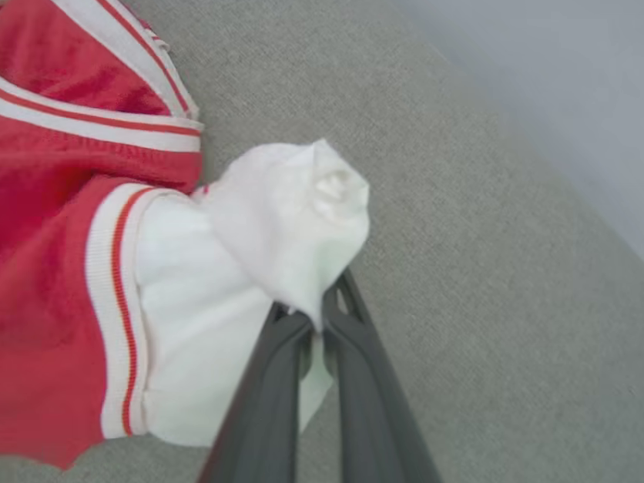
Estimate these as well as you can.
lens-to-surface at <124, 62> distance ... 6.5 inches.
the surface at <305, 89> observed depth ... 9.6 inches.
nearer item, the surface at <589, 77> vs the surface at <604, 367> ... The surface at <604, 367>.
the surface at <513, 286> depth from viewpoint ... 10.3 inches.
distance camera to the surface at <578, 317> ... 10.9 inches.
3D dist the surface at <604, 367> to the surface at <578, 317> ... 1.7 inches.
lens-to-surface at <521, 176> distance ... 11.5 inches.
